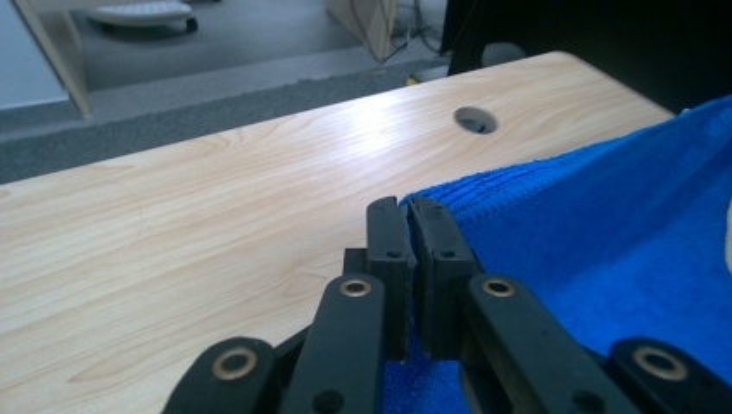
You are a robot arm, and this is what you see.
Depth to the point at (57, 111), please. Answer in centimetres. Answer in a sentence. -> That's 116.0 cm.
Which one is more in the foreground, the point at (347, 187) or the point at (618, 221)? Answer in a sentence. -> It looks like the point at (618, 221) is nearer.
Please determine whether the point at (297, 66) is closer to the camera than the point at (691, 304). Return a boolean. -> false
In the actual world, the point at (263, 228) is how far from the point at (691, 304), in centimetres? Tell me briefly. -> Looks like 30.0 cm.
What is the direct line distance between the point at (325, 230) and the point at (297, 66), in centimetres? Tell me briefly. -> Somewhere around 141.2 cm.
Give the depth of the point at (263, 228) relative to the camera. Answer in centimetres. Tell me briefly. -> Around 28.9 cm.
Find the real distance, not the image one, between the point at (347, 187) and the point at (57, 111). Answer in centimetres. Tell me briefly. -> About 129.3 cm, straight-line.
